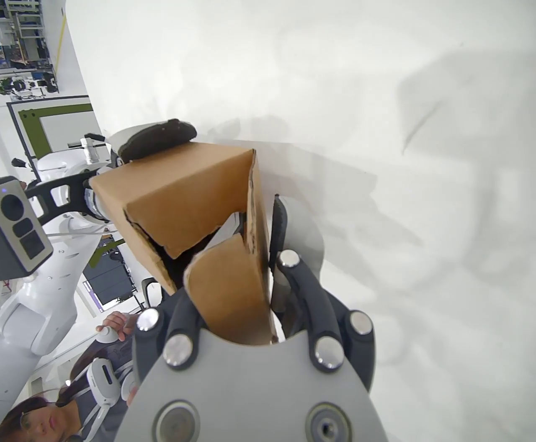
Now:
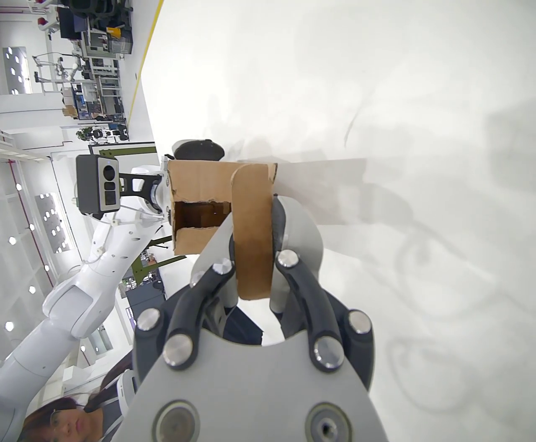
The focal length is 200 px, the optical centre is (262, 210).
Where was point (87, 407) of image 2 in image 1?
[59, 402]
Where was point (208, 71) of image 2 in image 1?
[167, 1]
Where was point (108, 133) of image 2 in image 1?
[32, 84]
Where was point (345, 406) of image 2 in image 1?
on the gripper
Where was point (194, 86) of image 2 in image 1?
[144, 24]
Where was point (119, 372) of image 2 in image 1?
[88, 362]
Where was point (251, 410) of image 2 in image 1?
on the gripper
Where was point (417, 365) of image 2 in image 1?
[433, 381]
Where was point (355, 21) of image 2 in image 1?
out of view
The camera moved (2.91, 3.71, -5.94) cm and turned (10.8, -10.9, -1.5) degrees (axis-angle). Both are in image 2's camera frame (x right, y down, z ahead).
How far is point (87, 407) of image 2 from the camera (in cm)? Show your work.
In image 1: (59, 402)
Lens distortion: too large to triangulate
Estimated depth ≈ 57.6 cm
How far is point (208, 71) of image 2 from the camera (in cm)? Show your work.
In image 1: (167, 1)
Lens distortion: too large to triangulate
Estimated depth ≈ 27.6 cm
